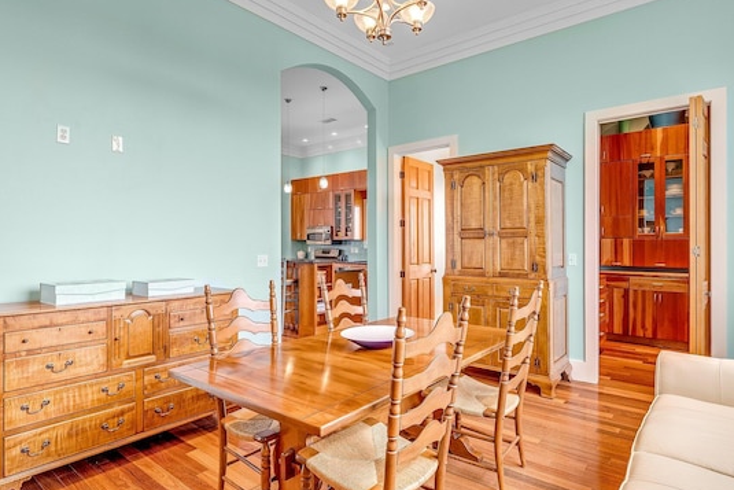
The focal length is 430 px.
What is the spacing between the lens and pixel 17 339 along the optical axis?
215 centimetres

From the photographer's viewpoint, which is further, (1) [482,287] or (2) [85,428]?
(1) [482,287]

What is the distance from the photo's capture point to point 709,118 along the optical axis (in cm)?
326

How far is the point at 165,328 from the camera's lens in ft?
8.92

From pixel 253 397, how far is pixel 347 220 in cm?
619

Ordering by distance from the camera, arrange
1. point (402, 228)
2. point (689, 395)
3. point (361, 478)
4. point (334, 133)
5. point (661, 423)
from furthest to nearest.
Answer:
point (334, 133) → point (402, 228) → point (689, 395) → point (661, 423) → point (361, 478)

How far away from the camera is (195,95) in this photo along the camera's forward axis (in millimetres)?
3315

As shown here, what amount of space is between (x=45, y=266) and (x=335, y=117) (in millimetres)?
5022

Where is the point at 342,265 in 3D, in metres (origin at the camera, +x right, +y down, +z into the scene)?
(-0.38, 0.32, 6.68)

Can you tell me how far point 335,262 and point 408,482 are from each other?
17.5 ft

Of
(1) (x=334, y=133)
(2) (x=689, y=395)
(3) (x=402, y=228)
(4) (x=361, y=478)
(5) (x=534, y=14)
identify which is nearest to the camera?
(4) (x=361, y=478)

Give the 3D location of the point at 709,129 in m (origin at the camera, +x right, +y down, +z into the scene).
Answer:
(2.61, -0.88, 3.24)

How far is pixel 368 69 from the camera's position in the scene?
192 inches

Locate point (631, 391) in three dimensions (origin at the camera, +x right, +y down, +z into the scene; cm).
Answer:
(223, 123, 360)

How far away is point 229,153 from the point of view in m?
3.55

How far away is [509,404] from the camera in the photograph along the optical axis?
7.40ft

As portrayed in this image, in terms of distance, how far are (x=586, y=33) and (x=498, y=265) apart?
7.33ft

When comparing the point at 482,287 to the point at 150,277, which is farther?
the point at 482,287

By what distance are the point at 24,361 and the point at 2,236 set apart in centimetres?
77

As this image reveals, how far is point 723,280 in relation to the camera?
320 centimetres

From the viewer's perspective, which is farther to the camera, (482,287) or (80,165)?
(482,287)

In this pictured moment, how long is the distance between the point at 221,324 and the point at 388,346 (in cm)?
140

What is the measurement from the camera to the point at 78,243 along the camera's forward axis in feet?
8.93
